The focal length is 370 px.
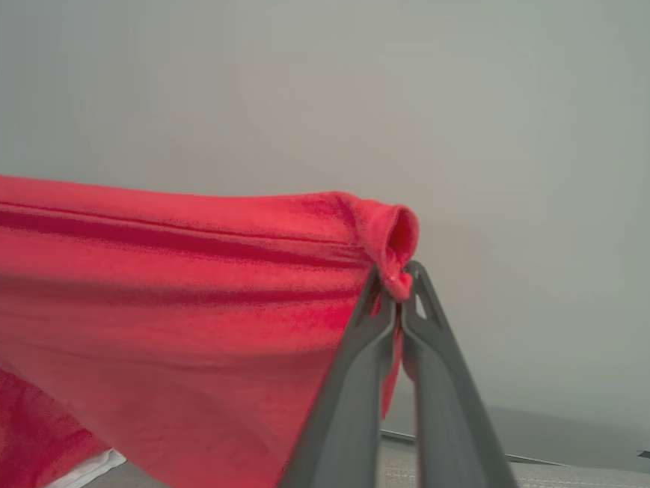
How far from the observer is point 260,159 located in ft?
0.891

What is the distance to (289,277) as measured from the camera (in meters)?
0.156

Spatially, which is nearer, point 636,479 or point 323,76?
point 323,76

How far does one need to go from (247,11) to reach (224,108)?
0.062 metres

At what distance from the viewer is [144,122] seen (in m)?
0.279

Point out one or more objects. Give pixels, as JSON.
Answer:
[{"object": "garment", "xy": [131, 289]}]

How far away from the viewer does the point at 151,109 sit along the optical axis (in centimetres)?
27.1

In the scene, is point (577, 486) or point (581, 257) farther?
point (577, 486)

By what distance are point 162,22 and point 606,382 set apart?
50.5 cm

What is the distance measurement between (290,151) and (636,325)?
32.9cm

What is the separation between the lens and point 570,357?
1.104ft

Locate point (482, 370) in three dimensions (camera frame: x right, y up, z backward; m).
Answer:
(0.170, -0.138, -0.382)

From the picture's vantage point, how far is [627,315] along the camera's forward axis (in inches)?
11.05

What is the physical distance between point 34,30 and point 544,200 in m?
0.351

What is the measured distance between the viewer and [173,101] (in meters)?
0.263

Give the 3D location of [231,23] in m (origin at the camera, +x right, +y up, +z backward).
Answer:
(-0.057, 0.136, -0.231)

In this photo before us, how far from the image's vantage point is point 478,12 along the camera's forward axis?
0.695 ft

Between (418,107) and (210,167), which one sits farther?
(210,167)
